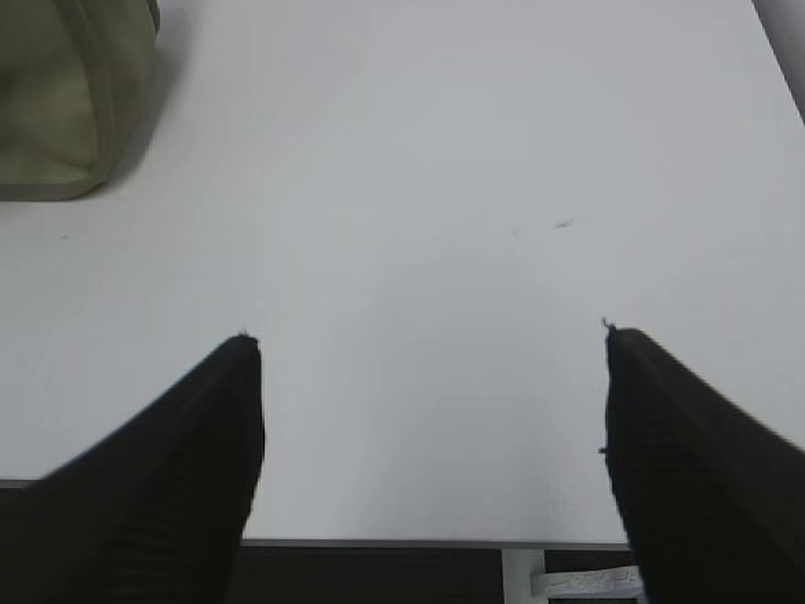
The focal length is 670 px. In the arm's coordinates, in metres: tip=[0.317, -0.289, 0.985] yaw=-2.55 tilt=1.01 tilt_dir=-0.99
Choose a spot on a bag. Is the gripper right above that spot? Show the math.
Bag: at (62, 66)
Where the gripper would land: (418, 577)
Error right in the picture ≈ -0.202 m
Error up in the picture ≈ 0.252 m
Picture right, in the arm's axes = (cos(yaw), sin(yaw)) = (cos(-2.55), sin(-2.55)) = (-0.830, -0.558)
Picture up, in the arm's axes = (-sin(yaw), cos(yaw)) = (0.558, -0.830)
Move = error right · picture right + error up · picture up = -0.202 · (-0.830, -0.558) + 0.252 · (0.558, -0.830) = (0.308, -0.096) m
New position = tip + move = (0.317, -0.289) + (0.308, -0.096) = (0.625, -0.385) m
Distance to move = √(0.308² + (-0.096)²) = 0.323 m
Lined up (within 0.02 m)? 0.323 ≥ 0.02, so no
